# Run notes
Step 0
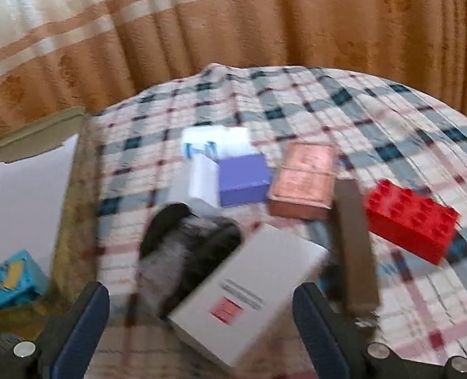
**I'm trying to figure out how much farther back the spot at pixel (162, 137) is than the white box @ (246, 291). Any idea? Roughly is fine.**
8 in

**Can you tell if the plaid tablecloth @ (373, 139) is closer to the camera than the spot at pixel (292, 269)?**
No

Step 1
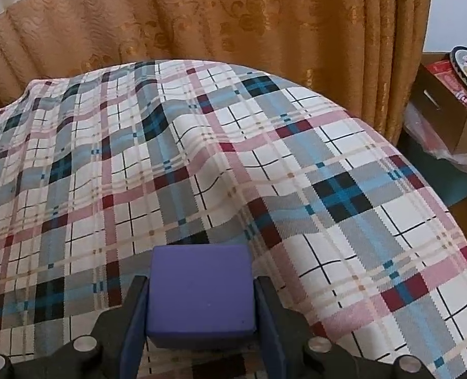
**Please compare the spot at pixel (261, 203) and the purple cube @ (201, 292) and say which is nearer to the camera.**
The purple cube @ (201, 292)

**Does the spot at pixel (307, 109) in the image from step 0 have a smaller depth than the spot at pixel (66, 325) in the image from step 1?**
No

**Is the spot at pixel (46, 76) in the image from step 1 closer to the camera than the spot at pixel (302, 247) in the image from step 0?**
No

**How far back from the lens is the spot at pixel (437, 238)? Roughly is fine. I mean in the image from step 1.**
5 in

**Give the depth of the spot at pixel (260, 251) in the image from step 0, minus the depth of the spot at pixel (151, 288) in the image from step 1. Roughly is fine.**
2 in

